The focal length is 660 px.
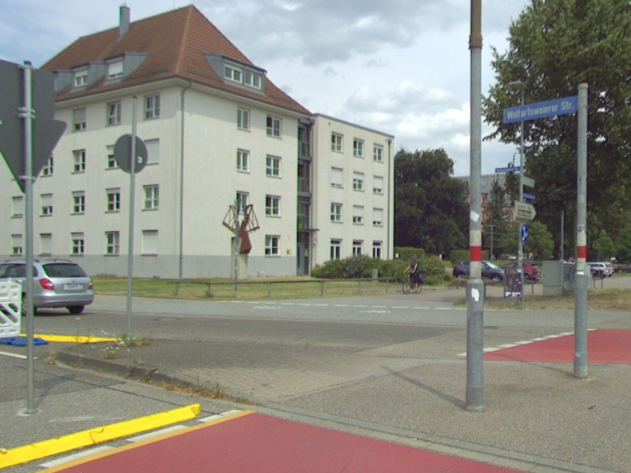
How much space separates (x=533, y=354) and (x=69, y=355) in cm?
678

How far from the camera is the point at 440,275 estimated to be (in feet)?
144

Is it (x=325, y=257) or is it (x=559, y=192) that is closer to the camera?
(x=559, y=192)

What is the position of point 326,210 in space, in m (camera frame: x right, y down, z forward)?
(0.90, -1.95, 50.81)

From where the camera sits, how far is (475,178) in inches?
239

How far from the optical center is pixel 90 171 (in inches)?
1789

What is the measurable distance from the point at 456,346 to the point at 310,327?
4574mm

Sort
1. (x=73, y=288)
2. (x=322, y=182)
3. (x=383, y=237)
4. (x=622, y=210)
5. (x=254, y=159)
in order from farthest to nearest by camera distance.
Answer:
(x=383, y=237), (x=322, y=182), (x=254, y=159), (x=622, y=210), (x=73, y=288)

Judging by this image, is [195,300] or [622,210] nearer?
[622,210]

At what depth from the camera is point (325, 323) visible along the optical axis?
1621 cm

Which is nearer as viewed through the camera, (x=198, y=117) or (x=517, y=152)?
(x=517, y=152)

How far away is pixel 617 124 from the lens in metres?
20.0

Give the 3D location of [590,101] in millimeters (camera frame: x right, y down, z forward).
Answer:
(8765, -4221, 19942)

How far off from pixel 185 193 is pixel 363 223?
18310 mm

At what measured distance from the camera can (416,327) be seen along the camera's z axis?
14796mm

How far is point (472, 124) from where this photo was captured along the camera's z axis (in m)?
6.15

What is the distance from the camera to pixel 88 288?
18595 millimetres

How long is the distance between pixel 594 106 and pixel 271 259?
29.8 meters

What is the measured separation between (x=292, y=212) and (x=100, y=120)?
1373 cm

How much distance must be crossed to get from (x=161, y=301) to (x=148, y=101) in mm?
20704

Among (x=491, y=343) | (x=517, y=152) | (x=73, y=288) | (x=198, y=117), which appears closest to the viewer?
(x=491, y=343)

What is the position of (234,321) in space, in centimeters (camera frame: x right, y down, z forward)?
(-198, 206, 1682)

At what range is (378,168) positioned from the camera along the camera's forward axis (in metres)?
56.5
